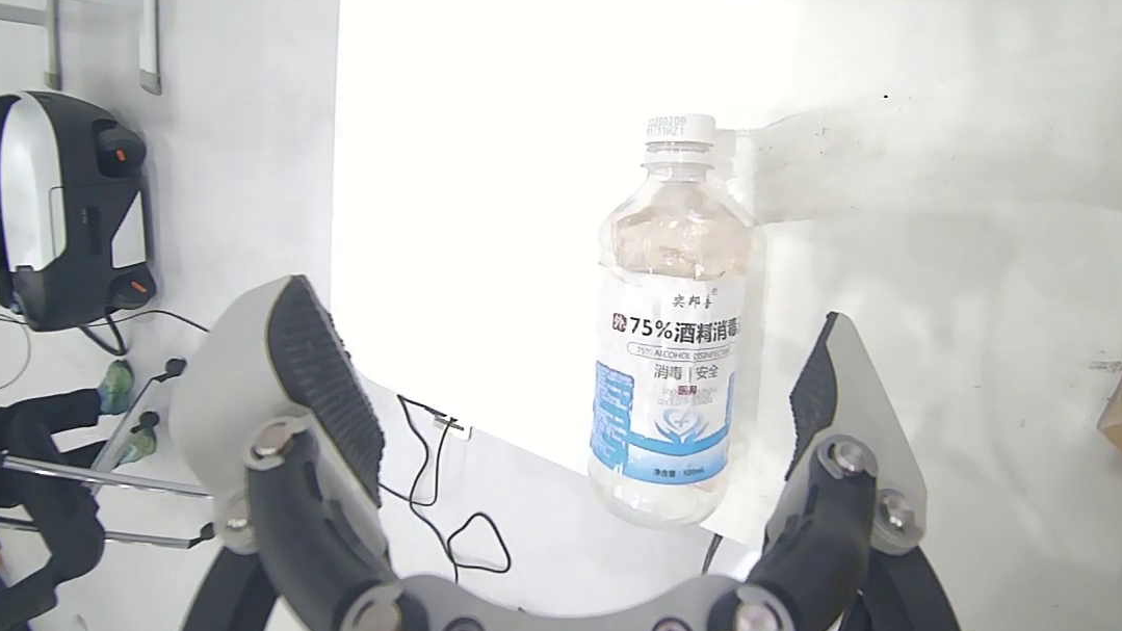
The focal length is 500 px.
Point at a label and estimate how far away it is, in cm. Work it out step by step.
Pixel: (669, 335)
Opposite edges: (661, 483), (672, 277)
Size in pixels = sqrt((672 - 661)^2 + (483 - 277)^2) = 206 px
Physical size: about 8.9 cm
Depth = focal length * physical size / size in pixels = 500 * 8.9 / 206 = 21.6 cm
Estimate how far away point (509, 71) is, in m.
0.273
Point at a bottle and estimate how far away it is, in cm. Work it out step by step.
Pixel: (673, 247)
Opposite edges: (660, 524), (680, 115)
Size in pixels = sqrt((680 - 660)^2 + (524 - 115)^2) = 409 px
Physical size: about 17.3 cm
Depth = focal length * physical size / size in pixels = 500 * 17.3 / 409 = 21.1 cm
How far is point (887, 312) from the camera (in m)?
0.218
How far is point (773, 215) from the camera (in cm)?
23.2
